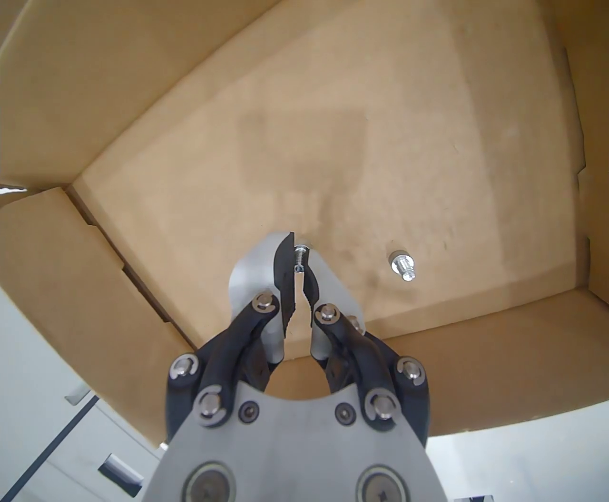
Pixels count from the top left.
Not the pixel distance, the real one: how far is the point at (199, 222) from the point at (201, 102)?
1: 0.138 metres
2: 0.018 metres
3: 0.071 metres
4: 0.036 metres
3
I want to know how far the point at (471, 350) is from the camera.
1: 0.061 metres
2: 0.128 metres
2
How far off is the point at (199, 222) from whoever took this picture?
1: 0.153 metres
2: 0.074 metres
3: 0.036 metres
1
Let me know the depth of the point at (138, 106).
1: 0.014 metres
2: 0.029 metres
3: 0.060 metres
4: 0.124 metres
4
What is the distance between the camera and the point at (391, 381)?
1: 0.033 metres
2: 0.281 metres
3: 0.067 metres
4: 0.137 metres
3
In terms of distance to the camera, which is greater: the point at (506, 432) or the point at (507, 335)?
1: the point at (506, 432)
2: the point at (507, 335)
1
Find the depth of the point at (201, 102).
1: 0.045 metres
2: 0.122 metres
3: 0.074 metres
2
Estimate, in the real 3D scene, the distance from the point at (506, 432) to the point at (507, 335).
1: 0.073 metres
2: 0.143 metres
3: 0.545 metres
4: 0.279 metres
2
